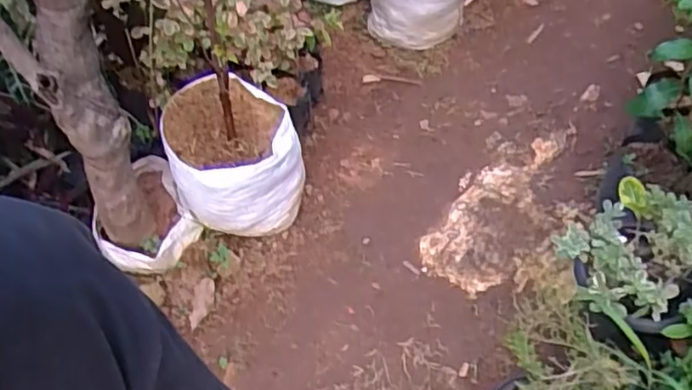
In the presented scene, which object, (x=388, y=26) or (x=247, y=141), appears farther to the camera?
(x=388, y=26)

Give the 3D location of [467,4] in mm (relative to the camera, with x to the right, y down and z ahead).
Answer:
(488, -761, 2579)

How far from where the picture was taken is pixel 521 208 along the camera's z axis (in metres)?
1.99

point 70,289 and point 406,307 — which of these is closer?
point 70,289

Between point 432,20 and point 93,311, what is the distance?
2343mm

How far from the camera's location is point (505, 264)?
186.0 centimetres

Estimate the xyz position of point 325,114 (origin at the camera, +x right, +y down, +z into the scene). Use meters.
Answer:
(-0.073, -0.282, 2.257)

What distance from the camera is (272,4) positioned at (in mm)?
1972

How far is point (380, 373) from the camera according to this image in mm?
1670

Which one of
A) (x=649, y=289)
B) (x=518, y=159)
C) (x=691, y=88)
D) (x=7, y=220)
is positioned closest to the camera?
(x=7, y=220)

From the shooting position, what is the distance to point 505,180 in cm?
206.3

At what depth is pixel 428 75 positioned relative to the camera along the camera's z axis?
2473 millimetres

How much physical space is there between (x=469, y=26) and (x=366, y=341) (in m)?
1.39

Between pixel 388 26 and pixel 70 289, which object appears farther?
pixel 388 26

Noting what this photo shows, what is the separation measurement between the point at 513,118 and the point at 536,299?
72.6 cm

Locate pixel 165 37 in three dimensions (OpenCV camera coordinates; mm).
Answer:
(-522, -455, 1860)

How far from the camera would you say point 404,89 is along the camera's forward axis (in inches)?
95.42

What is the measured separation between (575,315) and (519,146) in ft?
2.81

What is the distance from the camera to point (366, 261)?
6.193 ft

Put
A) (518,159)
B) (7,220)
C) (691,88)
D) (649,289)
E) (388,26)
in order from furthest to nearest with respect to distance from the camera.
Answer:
(388,26)
(518,159)
(691,88)
(649,289)
(7,220)

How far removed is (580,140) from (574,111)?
0.13 meters

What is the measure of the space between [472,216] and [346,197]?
394 mm

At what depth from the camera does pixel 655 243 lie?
1412 millimetres
